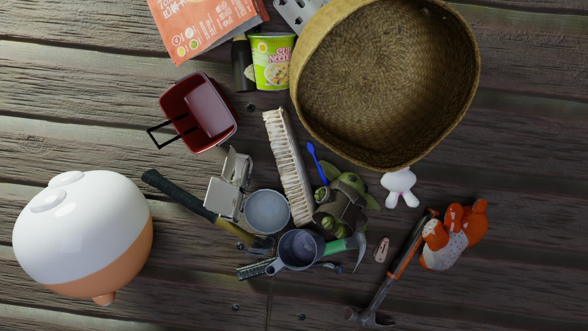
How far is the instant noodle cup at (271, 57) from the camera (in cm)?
86.0
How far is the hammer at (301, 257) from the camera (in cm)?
97.7
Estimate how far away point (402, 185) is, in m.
0.91
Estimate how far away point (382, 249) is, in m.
0.95
